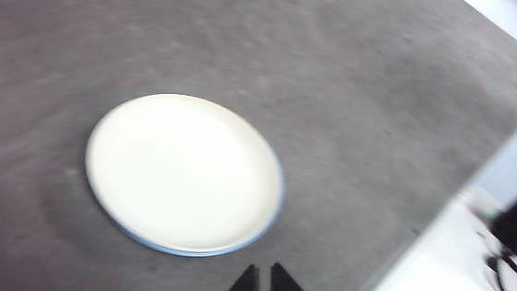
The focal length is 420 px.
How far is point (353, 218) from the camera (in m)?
0.509
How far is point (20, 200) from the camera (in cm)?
41.0
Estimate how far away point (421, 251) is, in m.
0.507
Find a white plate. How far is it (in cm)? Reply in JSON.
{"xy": [183, 173], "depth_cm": 47.3}
